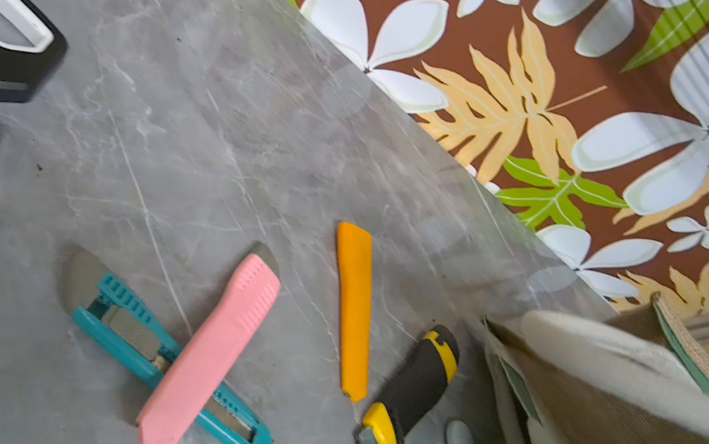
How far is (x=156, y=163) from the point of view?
0.940 ft

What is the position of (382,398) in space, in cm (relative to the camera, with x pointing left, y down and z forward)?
(-1.8, 12.8, 34.5)

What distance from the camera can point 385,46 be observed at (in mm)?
586

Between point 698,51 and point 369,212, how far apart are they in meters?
0.404

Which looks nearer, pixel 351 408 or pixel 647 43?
pixel 351 408

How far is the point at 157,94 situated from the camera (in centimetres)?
31.2

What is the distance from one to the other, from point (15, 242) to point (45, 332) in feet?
0.160

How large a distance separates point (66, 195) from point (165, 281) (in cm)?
7.7

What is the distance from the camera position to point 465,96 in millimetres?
630

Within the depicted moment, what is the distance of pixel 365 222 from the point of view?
1.448 feet

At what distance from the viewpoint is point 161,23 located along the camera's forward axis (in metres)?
0.347

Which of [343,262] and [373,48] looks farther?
[373,48]

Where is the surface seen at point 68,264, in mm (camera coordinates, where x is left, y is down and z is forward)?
(158, 21, 212)

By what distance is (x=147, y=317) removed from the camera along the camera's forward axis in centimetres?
22.7

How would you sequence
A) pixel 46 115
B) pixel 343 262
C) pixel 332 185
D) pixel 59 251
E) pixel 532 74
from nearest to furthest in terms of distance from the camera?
1. pixel 59 251
2. pixel 46 115
3. pixel 343 262
4. pixel 332 185
5. pixel 532 74

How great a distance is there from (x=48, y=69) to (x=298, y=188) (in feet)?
0.694

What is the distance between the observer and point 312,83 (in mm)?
475

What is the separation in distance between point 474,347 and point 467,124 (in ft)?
0.990

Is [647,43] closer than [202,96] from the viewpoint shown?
No

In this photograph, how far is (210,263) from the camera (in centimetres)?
28.6

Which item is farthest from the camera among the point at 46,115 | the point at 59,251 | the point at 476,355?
the point at 476,355

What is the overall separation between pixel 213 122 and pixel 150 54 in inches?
2.77

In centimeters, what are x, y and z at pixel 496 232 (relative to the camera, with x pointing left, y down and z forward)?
(-18.2, 1.5, 65.1)
